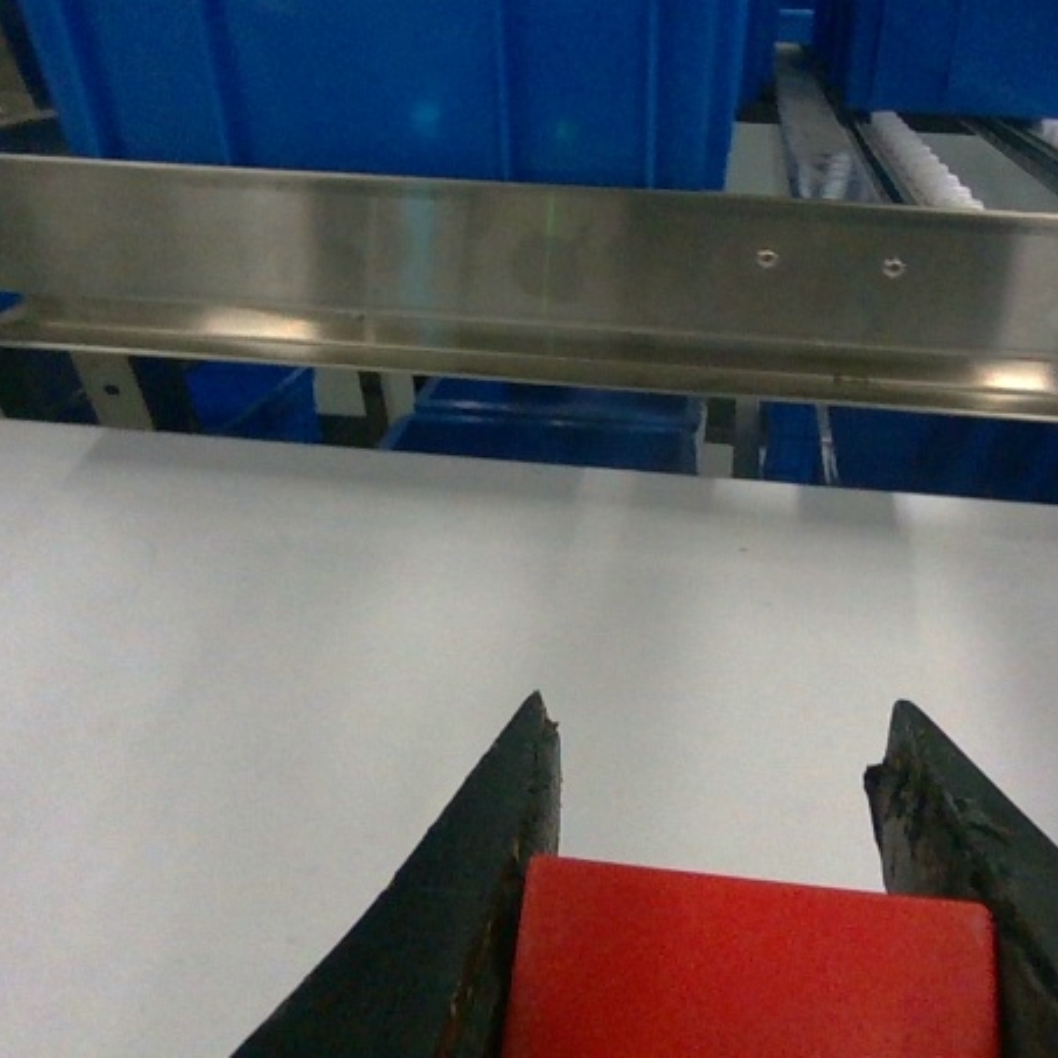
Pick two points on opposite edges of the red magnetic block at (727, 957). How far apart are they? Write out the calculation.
Real size: about 3.9 cm
Opposite edges: (517, 957), (993, 957)
Size in the image = 993 - 517 = 476 px
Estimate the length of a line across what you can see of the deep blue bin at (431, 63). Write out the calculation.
Real size: about 32.4 cm
Opposite edges: (43, 63), (741, 63)
Size in the image = 741 - 43 = 698 px
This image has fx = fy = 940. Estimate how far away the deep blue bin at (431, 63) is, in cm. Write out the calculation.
Distance = focal length * real size / size in the image = 940 * 32.4 / 698 = 43.6 cm
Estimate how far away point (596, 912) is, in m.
0.069
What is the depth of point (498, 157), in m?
0.425
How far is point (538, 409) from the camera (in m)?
1.121
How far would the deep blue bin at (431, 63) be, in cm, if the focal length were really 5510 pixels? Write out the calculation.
Distance = focal length * real size / size in the image = 5510 * 32.4 / 698 = 255.8 cm
